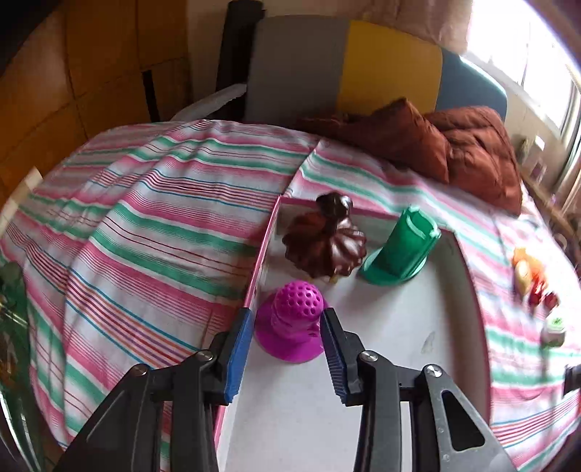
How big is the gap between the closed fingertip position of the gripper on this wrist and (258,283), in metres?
0.04

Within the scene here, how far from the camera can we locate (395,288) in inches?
6.85

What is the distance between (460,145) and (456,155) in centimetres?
10.4

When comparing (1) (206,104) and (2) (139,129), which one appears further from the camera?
(1) (206,104)

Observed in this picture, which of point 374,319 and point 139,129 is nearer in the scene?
point 374,319

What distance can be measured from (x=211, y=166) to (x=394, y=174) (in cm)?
26.9

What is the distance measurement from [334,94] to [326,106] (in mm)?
60

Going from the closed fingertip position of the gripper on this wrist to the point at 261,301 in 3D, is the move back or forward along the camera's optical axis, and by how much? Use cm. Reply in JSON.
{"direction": "forward", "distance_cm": 3.2}

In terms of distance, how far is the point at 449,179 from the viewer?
286 mm

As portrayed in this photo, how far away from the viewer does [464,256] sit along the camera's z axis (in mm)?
163

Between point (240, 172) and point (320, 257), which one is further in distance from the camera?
point (240, 172)

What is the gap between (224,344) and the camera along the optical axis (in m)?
0.09

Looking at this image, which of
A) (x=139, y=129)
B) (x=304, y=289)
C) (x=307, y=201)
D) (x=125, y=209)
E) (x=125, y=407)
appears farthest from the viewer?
(x=139, y=129)

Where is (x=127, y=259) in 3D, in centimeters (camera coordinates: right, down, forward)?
(-16.1, 0.5, 18.6)

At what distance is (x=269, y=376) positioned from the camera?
131 mm

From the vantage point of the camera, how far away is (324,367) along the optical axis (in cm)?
13.6

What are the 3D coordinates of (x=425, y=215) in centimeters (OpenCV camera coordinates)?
(11.1, -3.1, 15.1)

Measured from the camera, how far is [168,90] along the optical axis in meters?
0.82

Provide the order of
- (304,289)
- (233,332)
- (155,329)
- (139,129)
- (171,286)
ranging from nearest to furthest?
(233,332) → (304,289) → (155,329) → (171,286) → (139,129)

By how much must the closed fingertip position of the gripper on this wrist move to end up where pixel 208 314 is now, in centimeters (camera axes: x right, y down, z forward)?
(-5.8, 1.1, 2.9)

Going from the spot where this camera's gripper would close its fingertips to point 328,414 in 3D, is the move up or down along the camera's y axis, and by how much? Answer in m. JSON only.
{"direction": "down", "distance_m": 0.069}

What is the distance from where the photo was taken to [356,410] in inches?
4.58

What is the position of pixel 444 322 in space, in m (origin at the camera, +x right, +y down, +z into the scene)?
(0.139, 0.060, 0.153)

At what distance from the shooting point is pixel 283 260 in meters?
0.19

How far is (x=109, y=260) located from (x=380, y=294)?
0.869 feet

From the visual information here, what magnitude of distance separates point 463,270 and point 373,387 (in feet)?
0.57

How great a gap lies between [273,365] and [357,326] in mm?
67
